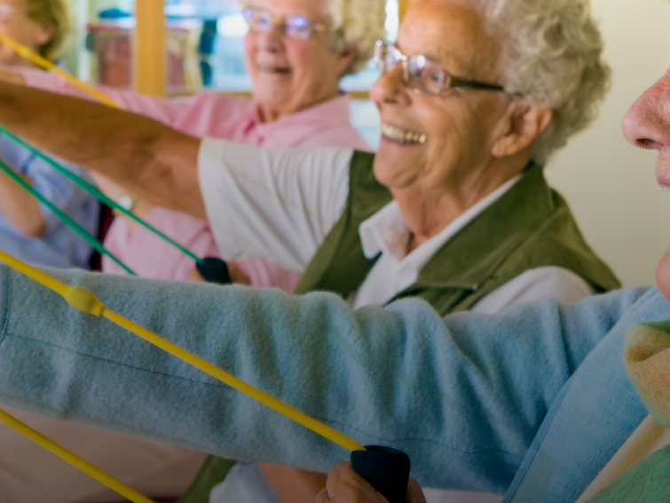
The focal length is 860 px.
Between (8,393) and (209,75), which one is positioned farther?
(209,75)

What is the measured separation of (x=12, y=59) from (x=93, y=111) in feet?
3.17

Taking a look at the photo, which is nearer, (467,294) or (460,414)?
(460,414)

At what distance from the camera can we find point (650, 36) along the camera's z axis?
954 millimetres

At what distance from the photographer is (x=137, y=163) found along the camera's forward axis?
1386 mm

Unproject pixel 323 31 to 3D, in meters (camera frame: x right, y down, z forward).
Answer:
(-0.02, -0.46, 1.80)

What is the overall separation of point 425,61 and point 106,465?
2.36 feet

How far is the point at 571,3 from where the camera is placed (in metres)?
1.17

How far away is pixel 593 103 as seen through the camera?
124 centimetres

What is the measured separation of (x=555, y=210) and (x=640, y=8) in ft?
0.90

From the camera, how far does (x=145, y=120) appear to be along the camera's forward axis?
1385mm

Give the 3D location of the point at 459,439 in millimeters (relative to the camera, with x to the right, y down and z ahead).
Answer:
(112, 169, 774)

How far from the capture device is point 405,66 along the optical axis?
48.3 inches

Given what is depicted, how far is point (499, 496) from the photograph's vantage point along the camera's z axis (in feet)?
2.72

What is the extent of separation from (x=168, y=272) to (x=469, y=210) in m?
0.63

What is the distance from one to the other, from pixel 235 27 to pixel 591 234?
146 cm

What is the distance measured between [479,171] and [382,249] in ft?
0.58

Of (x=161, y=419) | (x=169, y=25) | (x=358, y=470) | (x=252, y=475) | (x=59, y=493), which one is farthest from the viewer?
(x=169, y=25)

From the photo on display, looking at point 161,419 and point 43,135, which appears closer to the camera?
point 161,419

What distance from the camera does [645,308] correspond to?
729 mm

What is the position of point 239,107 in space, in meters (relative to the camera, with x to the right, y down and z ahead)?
(-0.21, -0.32, 1.93)

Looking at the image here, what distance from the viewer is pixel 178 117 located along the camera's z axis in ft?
6.11

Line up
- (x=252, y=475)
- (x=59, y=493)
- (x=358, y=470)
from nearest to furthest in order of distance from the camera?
(x=358, y=470) → (x=252, y=475) → (x=59, y=493)
